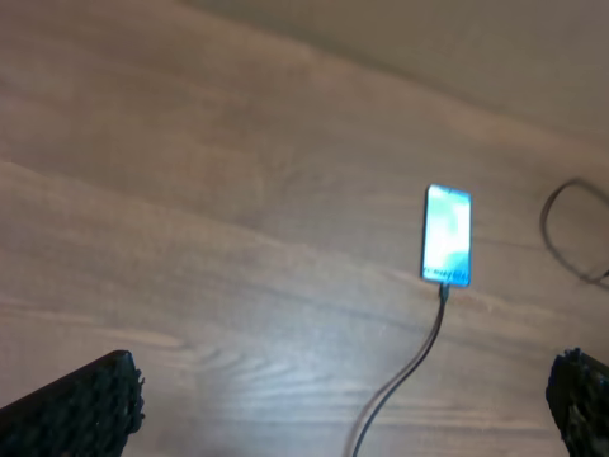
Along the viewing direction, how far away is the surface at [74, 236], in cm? 53.7 centimeters
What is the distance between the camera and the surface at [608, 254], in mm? 665 millimeters
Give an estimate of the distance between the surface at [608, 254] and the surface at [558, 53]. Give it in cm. 34.7 centimeters
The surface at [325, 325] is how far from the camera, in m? 0.543 meters
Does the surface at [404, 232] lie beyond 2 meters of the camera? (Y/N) N
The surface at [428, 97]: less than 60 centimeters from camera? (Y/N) N
